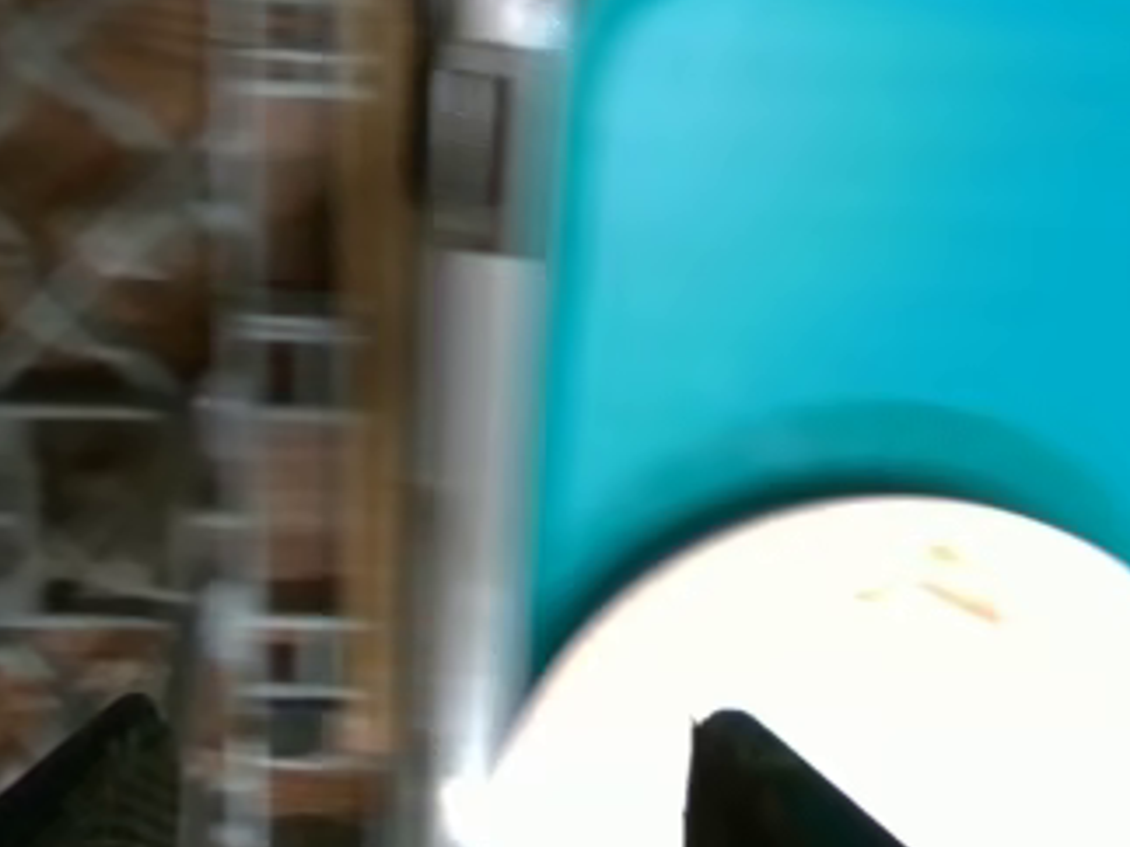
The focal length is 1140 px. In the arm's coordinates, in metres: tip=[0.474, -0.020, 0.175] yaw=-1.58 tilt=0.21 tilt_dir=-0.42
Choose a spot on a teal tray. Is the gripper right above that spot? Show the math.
Teal tray: pixel (1051, 190)
Where the gripper would land: (369, 311)
Error right in the picture ≈ 0.164 m
Error up in the picture ≈ 0.027 m
Picture right, in the arm's axes = (cos(yaw), sin(yaw)) = (cos(-1.58), sin(-1.58)) = (-0.009, -1.000)
Picture up, in the arm's axes = (-sin(yaw), cos(yaw)) = (1.000, -0.009)
Move = error right * picture right + error up * picture up = 0.164 * (-0.009, -1.000) + 0.027 * (1.000, -0.009) = (0.026, -0.164) m
New position = tip + move = (0.474, -0.020) + (0.026, -0.164) = (0.500, -0.184) m
Length of the move = sqrt(0.026^2 + (-0.164)^2) = 0.166 m
Lined up (within 0.02 m)? 0.166 >= 0.02, so no
